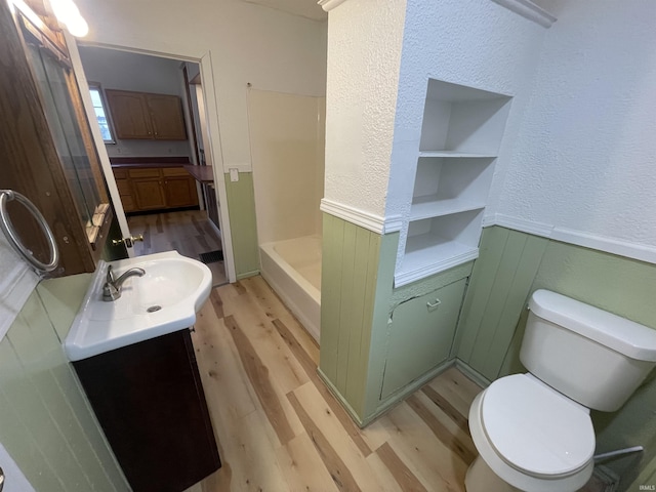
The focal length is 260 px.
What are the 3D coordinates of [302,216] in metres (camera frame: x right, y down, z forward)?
(-0.28, -0.33, 2.93)

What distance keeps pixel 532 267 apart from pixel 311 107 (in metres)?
2.26

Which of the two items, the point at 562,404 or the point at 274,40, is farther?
the point at 274,40

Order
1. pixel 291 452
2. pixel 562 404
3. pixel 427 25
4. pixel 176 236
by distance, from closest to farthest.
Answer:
pixel 427 25
pixel 562 404
pixel 291 452
pixel 176 236

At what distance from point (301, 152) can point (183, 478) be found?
2.53 m

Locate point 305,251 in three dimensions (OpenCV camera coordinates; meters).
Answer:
(-0.24, 0.06, 2.83)

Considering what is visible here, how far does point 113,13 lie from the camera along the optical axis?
5.35 ft

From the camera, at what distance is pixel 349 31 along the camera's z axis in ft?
3.14

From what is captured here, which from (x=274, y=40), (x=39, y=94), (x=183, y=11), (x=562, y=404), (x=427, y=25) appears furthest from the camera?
(x=274, y=40)

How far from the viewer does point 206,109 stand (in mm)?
2100

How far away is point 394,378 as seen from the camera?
56.3 inches

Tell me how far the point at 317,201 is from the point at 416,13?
7.24 ft

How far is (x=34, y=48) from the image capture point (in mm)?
741

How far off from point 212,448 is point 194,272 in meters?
0.78

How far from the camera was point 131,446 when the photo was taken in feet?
3.14

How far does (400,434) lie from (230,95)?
2.63 metres

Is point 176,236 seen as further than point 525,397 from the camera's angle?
Yes

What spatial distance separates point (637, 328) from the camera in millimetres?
1007

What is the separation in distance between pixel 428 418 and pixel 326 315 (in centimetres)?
81

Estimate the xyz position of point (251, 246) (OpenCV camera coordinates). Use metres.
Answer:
(-0.79, 0.01, 2.71)

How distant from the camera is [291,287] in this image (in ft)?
7.28

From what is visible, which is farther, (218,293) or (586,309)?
(218,293)

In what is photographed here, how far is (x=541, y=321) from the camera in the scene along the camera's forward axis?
3.86ft
